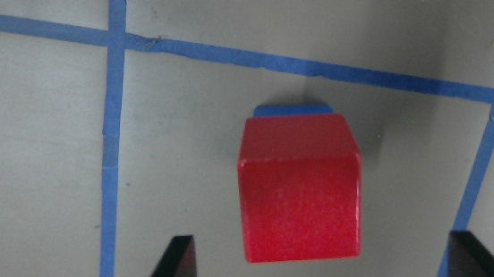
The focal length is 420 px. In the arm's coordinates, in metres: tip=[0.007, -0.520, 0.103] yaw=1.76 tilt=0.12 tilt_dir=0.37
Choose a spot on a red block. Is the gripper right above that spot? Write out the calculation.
Red block: pixel (299, 162)
Going straight down, the gripper lands at: (315, 224)
Offset right in the picture ≈ -0.007 m
Offset up in the picture ≈ 0.028 m
Picture right, in the arm's axes = (cos(yaw), sin(yaw)) = (cos(1.76), sin(1.76)) = (-0.188, 0.982)
Picture up, in the arm's axes = (-sin(yaw), cos(yaw)) = (-0.982, -0.188)
Move = offset right × picture right + offset up × picture up = -0.007 × (-0.188, 0.982) + 0.028 × (-0.982, -0.188) = (-0.026, -0.012) m
Target = tip + move = (0.007, -0.520) + (-0.026, -0.012) = (-0.019, -0.532) m
Distance to move = √((-0.026)² + (-0.012)²) = 0.029 m
Lined up (within 0.02 m)? 0.029 ≥ 0.02, so no
